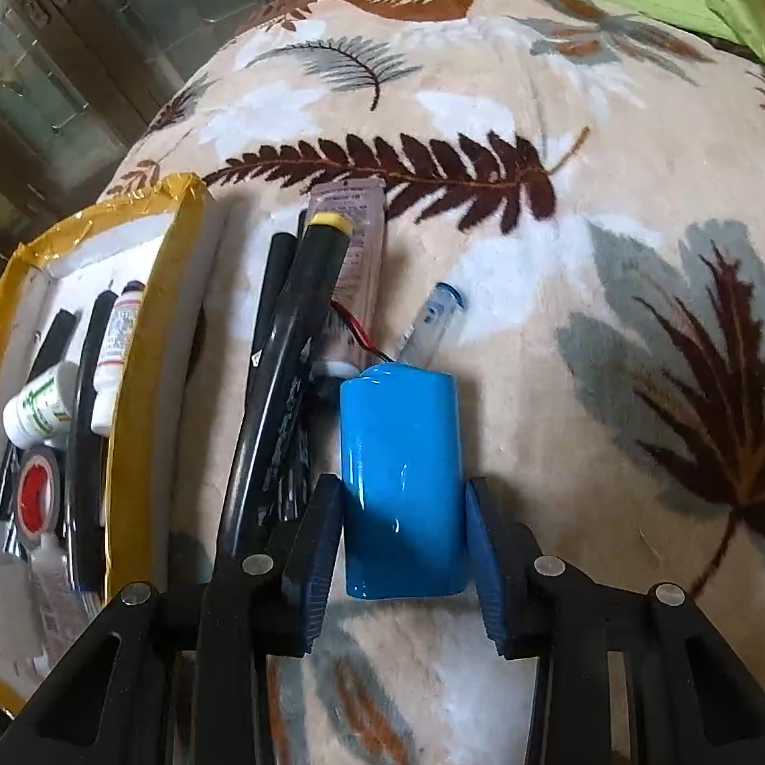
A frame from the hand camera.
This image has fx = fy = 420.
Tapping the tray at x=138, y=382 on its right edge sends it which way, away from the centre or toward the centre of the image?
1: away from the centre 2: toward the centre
1
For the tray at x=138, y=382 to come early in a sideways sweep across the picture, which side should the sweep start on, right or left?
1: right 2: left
2
